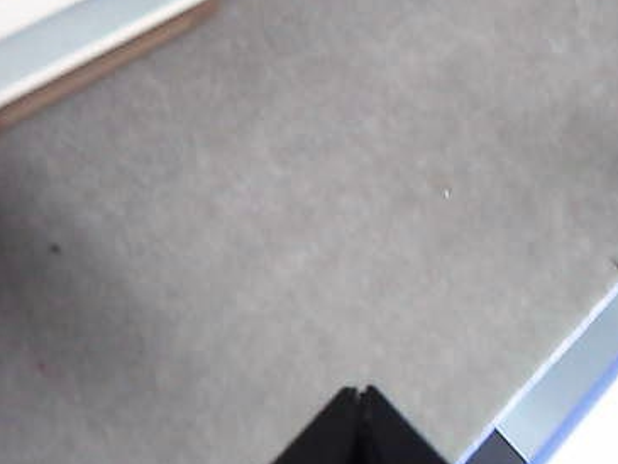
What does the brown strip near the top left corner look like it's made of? Possibly wood or cardboard
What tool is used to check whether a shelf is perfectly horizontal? A spirit level
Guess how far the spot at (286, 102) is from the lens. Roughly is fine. Approx. 382mm
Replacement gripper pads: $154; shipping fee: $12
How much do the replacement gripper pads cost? The replacement gripper pads cost $154.
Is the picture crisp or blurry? It is rather blurry, with soft edges and little fine detail.
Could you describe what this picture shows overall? A mottled grey surface fills most of the view, with a few tiny specks on it. A pale object with a brown edge enters at the top left, and another pale object with blue edging is at the lower right. A dark, pointed shape, probably part of the gripper, pokes in at the bottom.
